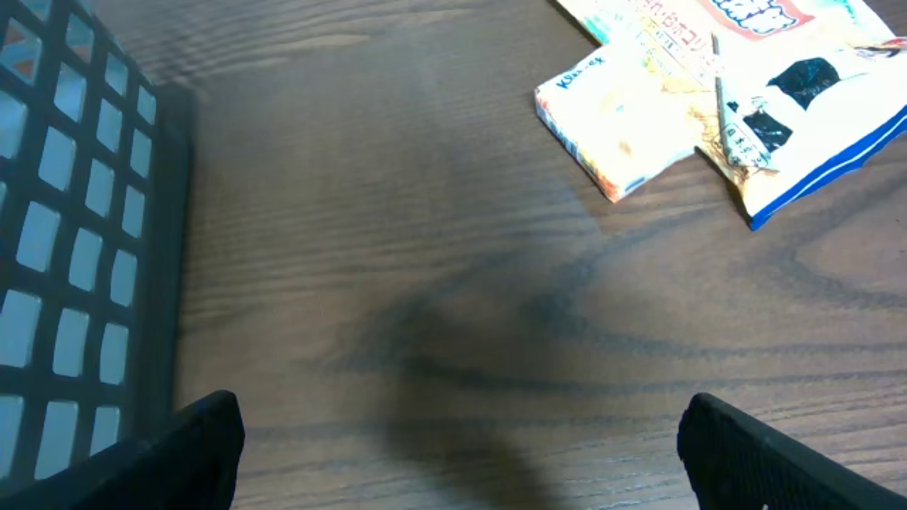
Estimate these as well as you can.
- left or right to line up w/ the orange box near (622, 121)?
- Right, that's it.
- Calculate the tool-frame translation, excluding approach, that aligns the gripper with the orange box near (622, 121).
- The gripper should go 0.084 m right and 0.032 m up.
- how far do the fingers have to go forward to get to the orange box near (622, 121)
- About 0.166 m.
